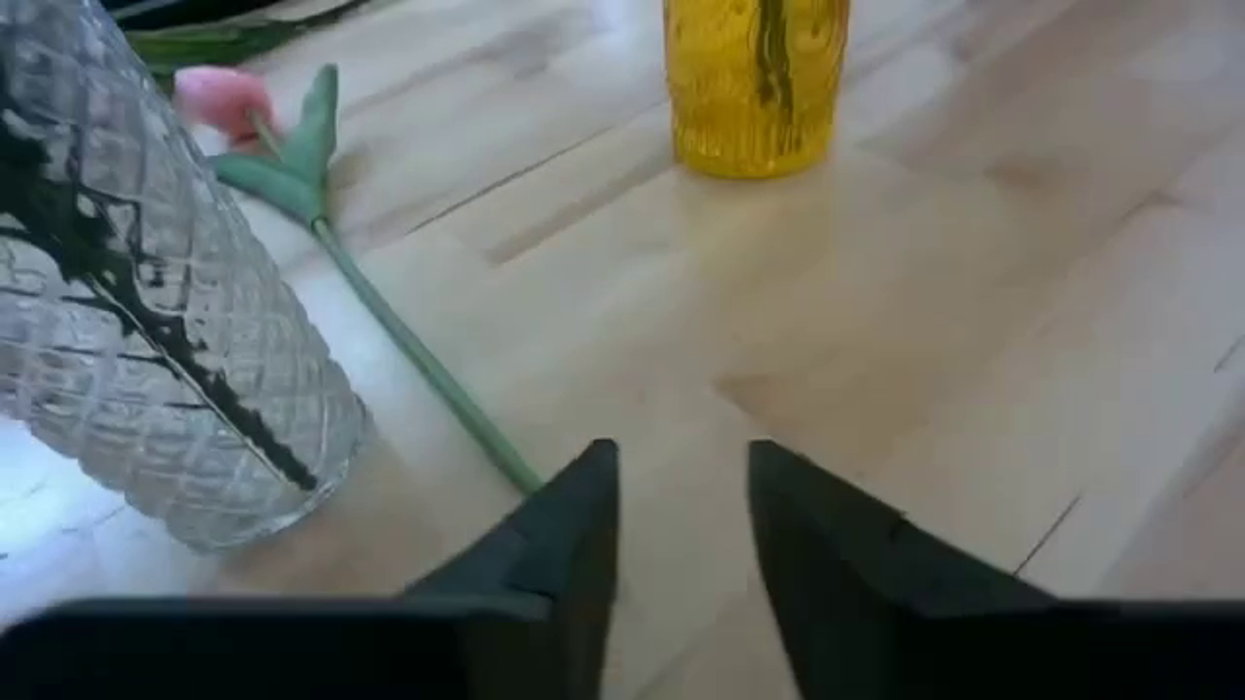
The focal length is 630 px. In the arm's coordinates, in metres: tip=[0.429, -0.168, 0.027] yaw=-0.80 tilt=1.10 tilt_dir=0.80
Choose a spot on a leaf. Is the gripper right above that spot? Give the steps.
Leaf: pixel (308, 146)
Going straight down, the gripper lands at: (684, 560)
Error right in the picture ≈ -0.148 m
Error up in the picture ≈ 0.185 m
Picture right, in the arm's axes = (cos(yaw), sin(yaw)) = (cos(-0.80), sin(-0.80)) = (0.697, -0.717)
Picture up, in the arm's axes = (-sin(yaw), cos(yaw)) = (0.717, 0.697)
Move = error right × picture right + error up × picture up = -0.148 × (0.697, -0.717) + 0.185 × (0.717, 0.697) = (0.029, 0.235) m
New position = tip + move = (0.429, -0.168) + (0.029, 0.235) = (0.458, 0.067) m
Distance to move = √(0.029² + 0.235²) = 0.237 m
Lined up (within 0.02 m)? 0.237 ≥ 0.02, so no
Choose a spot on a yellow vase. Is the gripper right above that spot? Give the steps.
Yellow vase: pixel (753, 49)
Going straight down, the gripper lands at: (684, 560)
Error right in the picture ≈ 0.030 m
Error up in the picture ≈ 0.148 m
Picture right, in the arm's axes = (cos(yaw), sin(yaw)) = (cos(-0.80), sin(-0.80)) = (0.697, -0.717)
Picture up, in the arm's axes = (-sin(yaw), cos(yaw)) = (0.717, 0.697)
Move = error right × picture right + error up × picture up = 0.030 × (0.697, -0.717) + 0.148 × (0.717, 0.697) = (0.127, 0.082) m
New position = tip + move = (0.429, -0.168) + (0.127, 0.082) = (0.556, -0.086) m
Distance to move = √(0.127² + 0.082²) = 0.151 m
Lined up (within 0.02 m)? 0.151 ≥ 0.02, so no
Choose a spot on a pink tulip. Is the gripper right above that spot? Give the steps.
Pink tulip: pixel (222, 98)
Going straight down, the gripper lands at: (684, 560)
Error right in the picture ≈ -0.203 m
Error up in the picture ≈ 0.227 m
Picture right, in the arm's axes = (cos(yaw), sin(yaw)) = (cos(-0.80), sin(-0.80)) = (0.697, -0.717)
Picture up, in the arm's axes = (-sin(yaw), cos(yaw)) = (0.717, 0.697)
Move = error right × picture right + error up × picture up = -0.203 × (0.697, -0.717) + 0.227 × (0.717, 0.697) = (0.021, 0.304) m
New position = tip + move = (0.429, -0.168) + (0.021, 0.304) = (0.450, 0.136) m
Distance to move = √(0.021² + 0.304²) = 0.305 m
Lined up (within 0.02 m)? 0.305 ≥ 0.02, so no
